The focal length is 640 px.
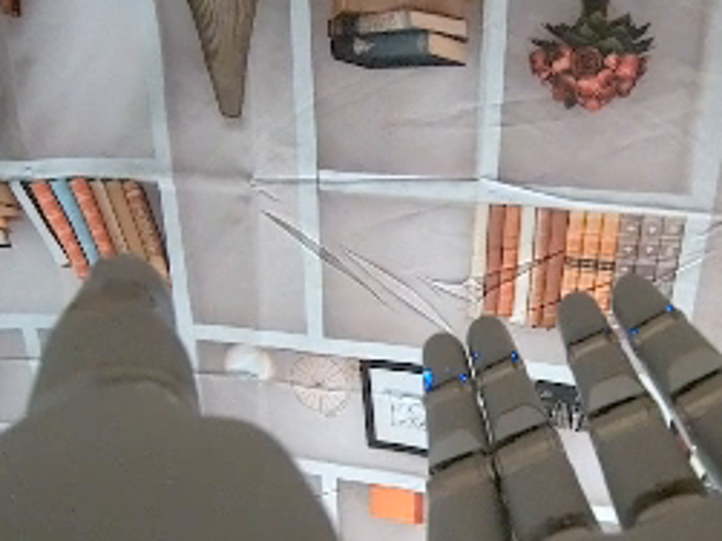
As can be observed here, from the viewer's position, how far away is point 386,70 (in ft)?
1.938

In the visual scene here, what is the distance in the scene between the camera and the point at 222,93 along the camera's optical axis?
2.134 feet

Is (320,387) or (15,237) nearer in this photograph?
(320,387)

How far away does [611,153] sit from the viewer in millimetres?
537

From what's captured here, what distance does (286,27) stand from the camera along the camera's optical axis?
615 mm

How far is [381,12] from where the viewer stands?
0.582 meters

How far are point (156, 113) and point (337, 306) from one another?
0.774 ft

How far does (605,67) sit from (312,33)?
0.835 feet

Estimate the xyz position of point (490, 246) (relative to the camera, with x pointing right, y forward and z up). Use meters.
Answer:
(0.122, 0.590, 0.020)

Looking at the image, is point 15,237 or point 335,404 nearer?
point 335,404

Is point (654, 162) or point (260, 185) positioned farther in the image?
point (260, 185)

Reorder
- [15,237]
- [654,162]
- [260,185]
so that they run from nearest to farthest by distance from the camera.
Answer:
1. [654,162]
2. [260,185]
3. [15,237]

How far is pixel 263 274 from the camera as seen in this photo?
683 mm

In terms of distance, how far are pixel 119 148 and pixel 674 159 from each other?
0.527 metres

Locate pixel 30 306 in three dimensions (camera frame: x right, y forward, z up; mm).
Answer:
(-358, 793, -44)

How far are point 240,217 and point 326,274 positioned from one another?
0.324 feet

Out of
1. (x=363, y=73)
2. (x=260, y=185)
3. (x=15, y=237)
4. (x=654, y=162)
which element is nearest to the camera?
(x=654, y=162)

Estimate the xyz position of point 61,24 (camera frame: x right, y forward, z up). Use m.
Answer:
(-0.264, 0.685, 0.200)

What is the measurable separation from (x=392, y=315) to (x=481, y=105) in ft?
0.661

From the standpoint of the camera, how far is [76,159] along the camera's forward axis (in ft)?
2.373

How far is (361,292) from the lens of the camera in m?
0.649

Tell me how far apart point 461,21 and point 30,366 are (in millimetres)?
611

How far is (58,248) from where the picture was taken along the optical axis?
0.757 meters
